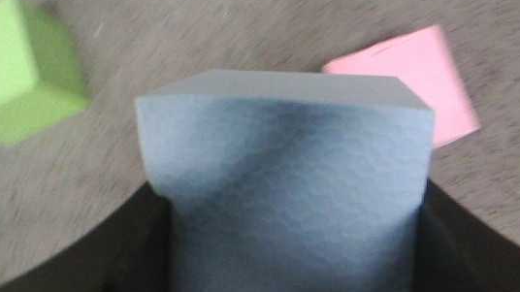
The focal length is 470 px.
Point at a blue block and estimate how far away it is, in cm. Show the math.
Position in the image: (292, 173)
Edge pixels: (173, 206), (418, 206)
Apparent size = 418 - 173 = 245 px
Physical size ≈ 4.9 cm
Depth = focal length * physical size / apparent size = 470 * 4.9 / 245 = 9.4 cm
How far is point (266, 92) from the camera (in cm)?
9.7
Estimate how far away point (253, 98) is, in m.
0.091
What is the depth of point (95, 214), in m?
0.318
